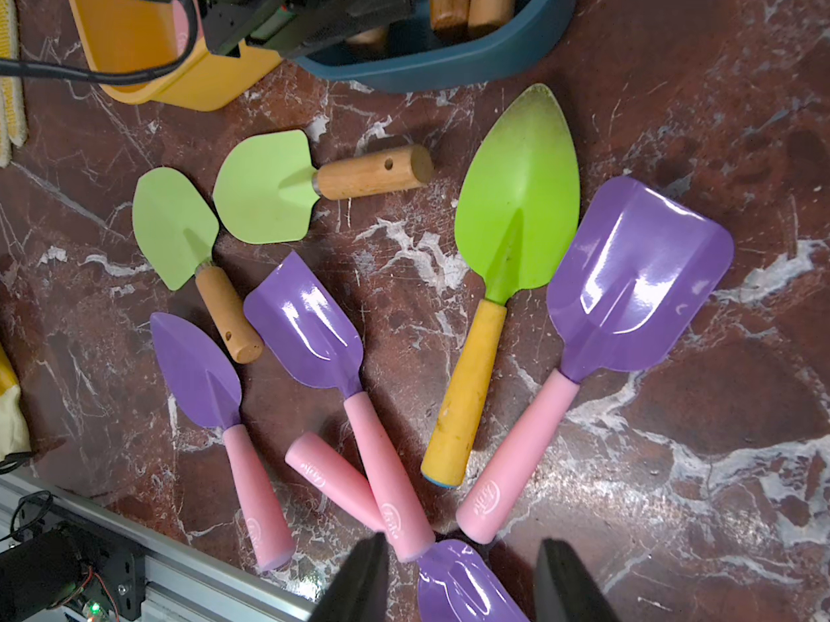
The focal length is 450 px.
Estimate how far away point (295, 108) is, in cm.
32.0
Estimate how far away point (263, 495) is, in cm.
32.9
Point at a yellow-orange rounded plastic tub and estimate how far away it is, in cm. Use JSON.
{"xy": [123, 28], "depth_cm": 32.6}
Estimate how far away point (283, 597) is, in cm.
36.1
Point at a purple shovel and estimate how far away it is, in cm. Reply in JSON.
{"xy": [304, 326], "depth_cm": 31.4}
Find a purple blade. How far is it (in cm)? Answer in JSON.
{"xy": [648, 257], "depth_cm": 22.3}
